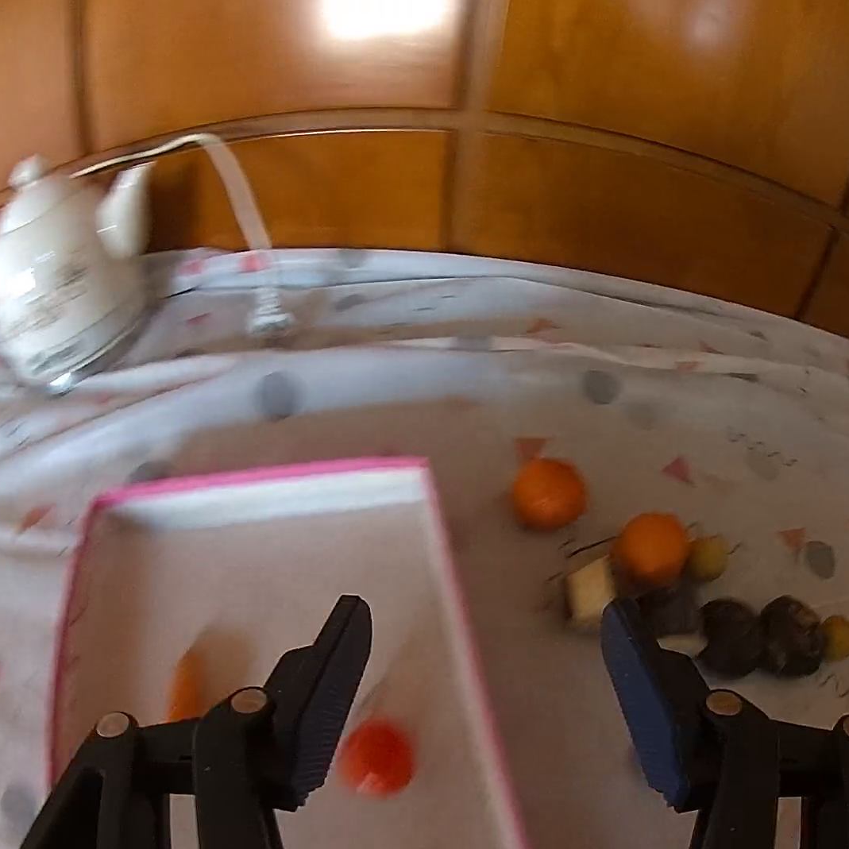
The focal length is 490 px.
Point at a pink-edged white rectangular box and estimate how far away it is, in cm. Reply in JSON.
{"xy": [239, 562], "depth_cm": 22.1}
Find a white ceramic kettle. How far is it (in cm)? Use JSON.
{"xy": [89, 290], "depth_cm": 26.9}
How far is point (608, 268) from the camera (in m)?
0.428
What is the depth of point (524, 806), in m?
0.168
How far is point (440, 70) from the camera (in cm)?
28.6
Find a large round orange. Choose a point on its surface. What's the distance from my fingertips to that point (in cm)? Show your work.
Where the fingertips would meet: pixel (484, 604), depth ≈ 13.1 cm
Large round orange: pixel (548, 494), depth ≈ 24.9 cm
Ahead = object depth - fingertip depth = 24.9 - 13.1 = 11.8 cm
Right of the fingertips ≈ 3.3 cm
Down from the fingertips ≈ -2.6 cm
Distance = √(ahead² + right² + down²) = √(11.8² + 3.3² + (-2.6)²) = 12.5 cm
